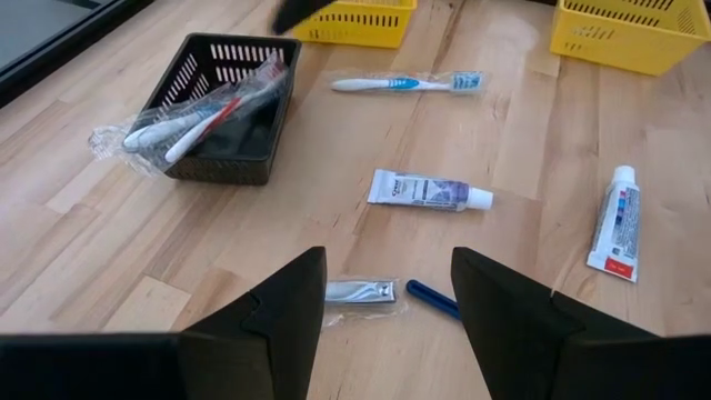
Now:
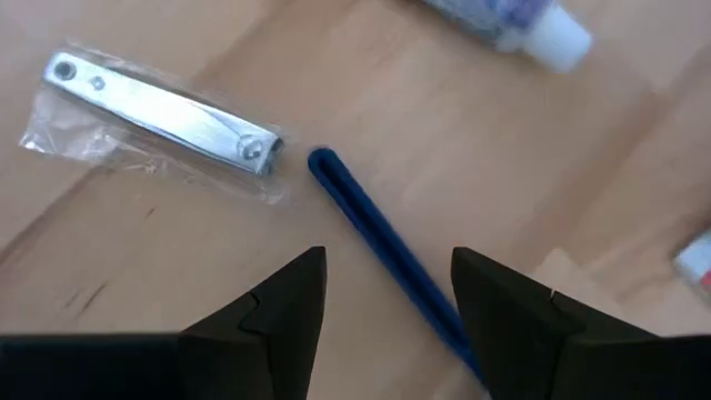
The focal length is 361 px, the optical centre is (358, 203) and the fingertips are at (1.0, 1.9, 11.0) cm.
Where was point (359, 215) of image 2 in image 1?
[435, 298]
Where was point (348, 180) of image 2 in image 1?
[425, 288]
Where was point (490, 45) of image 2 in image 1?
[454, 210]
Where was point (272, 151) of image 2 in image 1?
[393, 288]
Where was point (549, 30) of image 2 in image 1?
[474, 197]
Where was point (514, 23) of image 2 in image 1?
[460, 200]
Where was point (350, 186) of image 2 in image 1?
[430, 289]
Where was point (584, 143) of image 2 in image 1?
[516, 233]
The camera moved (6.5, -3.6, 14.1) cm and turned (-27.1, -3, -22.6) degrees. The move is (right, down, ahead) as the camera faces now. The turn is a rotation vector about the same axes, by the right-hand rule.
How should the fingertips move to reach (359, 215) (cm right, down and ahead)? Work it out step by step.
Same point in image 1: (435, 298)
Lens distortion: small
With the camera's turn undone = (435, 298) rotated by (27.1, 3, 22.6) degrees = (444, 154)
Shift in x = 444 - 359 = 85 px
Pixels from centre = 444 - 358 = 86 px
Depth = (focal length * move right - pixels from centre * move ahead) / shift = (361 * 6.5 - 86 * 14.1) / 85 = (2346.5 - 1212.6) / 85 = 1133.9 / 85 = 13.3 cm
Right of the camera = (x - centre x) * depth / focal length = (359 - 358) * 13.3 / 361 = 0.0 cm
Down from the camera = (y - centre y) * depth / focal length = (215 - 203) * 13.3 / 361 = 0.4 cm
From the fingertips = (right, down, depth) - fingertips = (0.0, 0.4, 13.3) - (1.0, 1.9, 11.0) = (-1.0, -1.5, 2.3) cm
Would closing now pinch that exact spot? no
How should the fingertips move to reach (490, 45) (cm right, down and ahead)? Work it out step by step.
Same point in image 1: (454, 210)
Lens distortion: small
With the camera's turn undone = (454, 210) rotated by (27.1, 3, 22.6) degrees = (508, 78)
Shift in y = 78 - 45 = 33 px
Pixels from centre = 78 - 203 = -125 px
Depth = (focal length * move down - pixels from centre * move ahead) / shift = (361 * (-3.6) - (-125) * 14.1) / 33 = (-1299.6 - (-1762.5)) / 33 = 462.9 / 33 = 14.0 cm
Right of the camera = (x - centre x) * depth / focal length = (490 - 358) * 14.0 / 361 = 5.1 cm
Down from the camera = (y - centre y) * depth / focal length = (45 - 203) * 14.0 / 361 = -6.1 cm
From the fingertips = (right, down, depth) - fingertips = (5.1, -6.1, 14.0) - (1.0, 1.9, 11.0) = (4.1, -8.0, 3.0) cm
Would closing now pinch that exact spot? no
